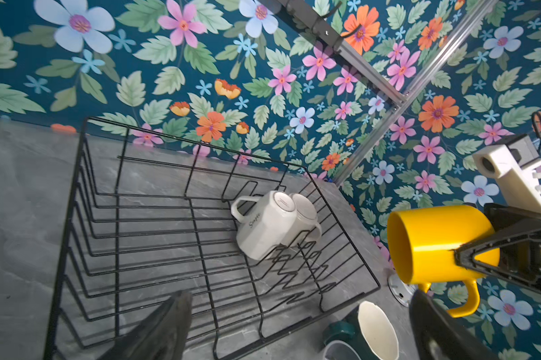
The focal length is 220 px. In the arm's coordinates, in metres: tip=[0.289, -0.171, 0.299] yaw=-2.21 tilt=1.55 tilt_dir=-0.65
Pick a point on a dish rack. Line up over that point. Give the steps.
Dish rack: at (139, 215)
Spot straight below the gripper: below the image
Gap right in the image ≈ -0.145 m
Gap up in the image ≈ 0.250 m
Image right, in the arm's axes = (cos(yaw), sin(yaw)) = (cos(-2.21), sin(-2.21)) = (-0.597, -0.803)
Image up, in the arm's axes = (-sin(yaw), cos(yaw)) = (0.803, -0.597)
Move = gap right × image right + gap up × image up = -0.145 × (-0.597, -0.803) + 0.250 × (0.803, -0.597) = (0.287, -0.033) m
Target = tip + move = (0.289, -0.171) + (0.287, -0.033) = (0.576, -0.204) m
Distance to move = √(0.287² + (-0.033)²) = 0.289 m
Already lined up (within 0.02 m)? 0.289 ≥ 0.02, so no
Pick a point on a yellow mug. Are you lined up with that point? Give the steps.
Yellow mug: at (431, 243)
Spot straight below the gripper: below the image
Gap right in the image ≈ 0.163 m
Gap up in the image ≈ 0.116 m
Image right, in the arm's axes = (cos(yaw), sin(yaw)) = (cos(-2.21), sin(-2.21)) = (-0.597, -0.803)
Image up, in the arm's axes = (-sin(yaw), cos(yaw)) = (0.803, -0.597)
Move = gap right × image right + gap up × image up = 0.163 × (-0.597, -0.803) + 0.116 × (0.803, -0.597) = (-0.004, -0.200) m
Target = tip + move = (0.289, -0.171) + (-0.004, -0.200) = (0.285, -0.371) m
Distance to move = √((-0.004)² + (-0.200)²) = 0.200 m
Lined up (within 0.02 m)? 0.200 ≥ 0.02, so no
